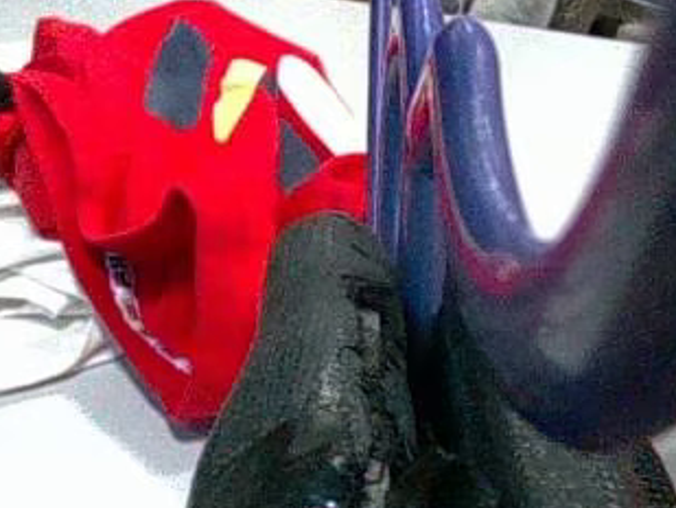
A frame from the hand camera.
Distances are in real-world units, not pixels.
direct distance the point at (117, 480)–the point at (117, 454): 0.01 metres
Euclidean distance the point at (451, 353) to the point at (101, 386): 0.25 metres
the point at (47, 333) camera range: 0.32 metres
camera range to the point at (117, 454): 0.28 metres
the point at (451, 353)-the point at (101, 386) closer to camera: The point at (451, 353)
